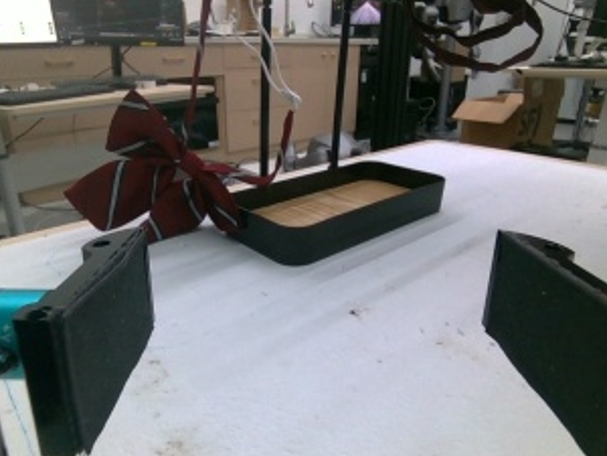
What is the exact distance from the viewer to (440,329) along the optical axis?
0.249 m

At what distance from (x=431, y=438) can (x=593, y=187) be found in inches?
17.35

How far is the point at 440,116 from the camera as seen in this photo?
3.692 metres

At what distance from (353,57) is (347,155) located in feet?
4.489

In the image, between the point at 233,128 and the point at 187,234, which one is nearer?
the point at 187,234

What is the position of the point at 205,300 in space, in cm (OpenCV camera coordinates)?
(-6.1, 4.5, 27.0)

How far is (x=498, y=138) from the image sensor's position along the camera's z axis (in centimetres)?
223.3

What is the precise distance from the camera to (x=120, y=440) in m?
0.171

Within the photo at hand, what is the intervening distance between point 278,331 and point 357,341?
43 mm

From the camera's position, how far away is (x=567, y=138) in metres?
3.650

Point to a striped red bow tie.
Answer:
[150, 177]

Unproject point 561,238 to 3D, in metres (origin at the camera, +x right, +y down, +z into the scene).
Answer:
(0.210, 0.008, 0.371)

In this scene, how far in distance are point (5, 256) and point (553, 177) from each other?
577mm

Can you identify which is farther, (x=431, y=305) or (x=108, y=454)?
(x=431, y=305)

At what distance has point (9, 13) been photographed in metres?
1.373

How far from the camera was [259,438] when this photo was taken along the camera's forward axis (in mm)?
176

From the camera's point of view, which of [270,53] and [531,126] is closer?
[270,53]

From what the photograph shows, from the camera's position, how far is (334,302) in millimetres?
271
